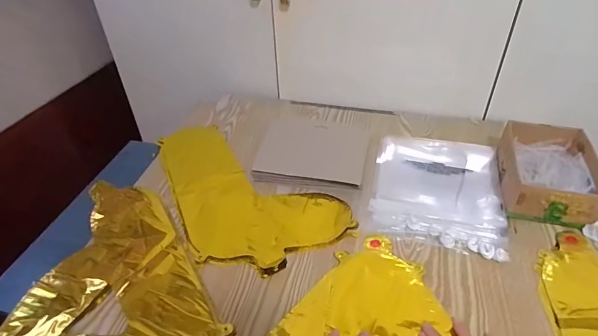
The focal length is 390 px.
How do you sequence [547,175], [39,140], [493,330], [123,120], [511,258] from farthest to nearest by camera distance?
[123,120]
[39,140]
[547,175]
[511,258]
[493,330]

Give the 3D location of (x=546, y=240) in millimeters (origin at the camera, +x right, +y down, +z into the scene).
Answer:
(368, 107, 574)

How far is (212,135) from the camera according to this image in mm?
795

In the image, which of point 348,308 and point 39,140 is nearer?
point 348,308

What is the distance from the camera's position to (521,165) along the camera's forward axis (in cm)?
67.7

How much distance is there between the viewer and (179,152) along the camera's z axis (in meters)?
0.75

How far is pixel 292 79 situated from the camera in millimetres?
903

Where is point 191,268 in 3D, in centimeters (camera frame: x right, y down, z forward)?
(-15.2, 14.3, 54.6)

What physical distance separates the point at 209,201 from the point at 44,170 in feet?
1.88

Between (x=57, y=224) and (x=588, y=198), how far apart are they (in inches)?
31.89

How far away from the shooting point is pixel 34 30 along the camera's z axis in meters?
0.99

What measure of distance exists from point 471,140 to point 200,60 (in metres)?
0.96

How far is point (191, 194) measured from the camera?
2.182 ft

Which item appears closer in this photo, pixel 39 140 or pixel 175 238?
pixel 175 238

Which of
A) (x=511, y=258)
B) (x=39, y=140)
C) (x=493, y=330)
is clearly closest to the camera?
(x=493, y=330)

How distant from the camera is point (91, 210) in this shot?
643 millimetres

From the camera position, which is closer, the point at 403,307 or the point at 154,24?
the point at 403,307

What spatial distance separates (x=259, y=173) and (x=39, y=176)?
2.037ft

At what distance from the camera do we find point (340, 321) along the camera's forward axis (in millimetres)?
483

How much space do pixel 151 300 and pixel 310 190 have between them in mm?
302

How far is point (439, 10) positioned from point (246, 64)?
34.38 inches

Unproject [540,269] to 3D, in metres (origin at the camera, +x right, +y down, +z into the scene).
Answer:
(0.334, 0.140, 0.533)

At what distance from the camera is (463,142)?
775 mm
